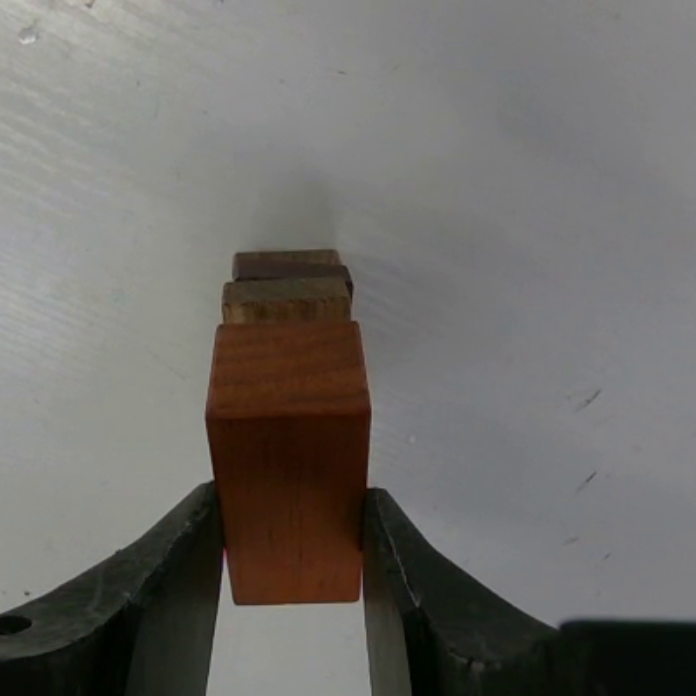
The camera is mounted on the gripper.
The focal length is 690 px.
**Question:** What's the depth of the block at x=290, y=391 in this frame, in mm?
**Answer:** 128 mm.

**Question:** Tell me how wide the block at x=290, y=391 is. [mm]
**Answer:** 29 mm.

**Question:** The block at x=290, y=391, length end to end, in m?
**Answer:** 0.064 m.

